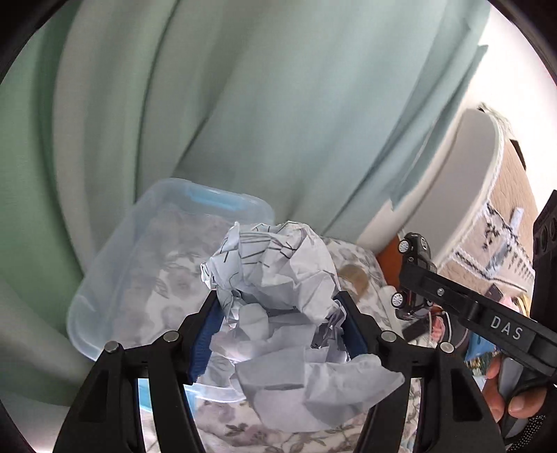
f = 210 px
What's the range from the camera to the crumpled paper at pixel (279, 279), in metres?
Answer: 0.098 metres
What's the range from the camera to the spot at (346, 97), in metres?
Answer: 0.341 metres
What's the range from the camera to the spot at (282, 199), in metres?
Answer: 0.530 metres
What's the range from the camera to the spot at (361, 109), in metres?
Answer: 0.351 metres
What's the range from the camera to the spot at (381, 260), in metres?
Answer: 0.616 metres
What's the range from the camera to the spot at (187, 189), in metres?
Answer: 0.358 metres
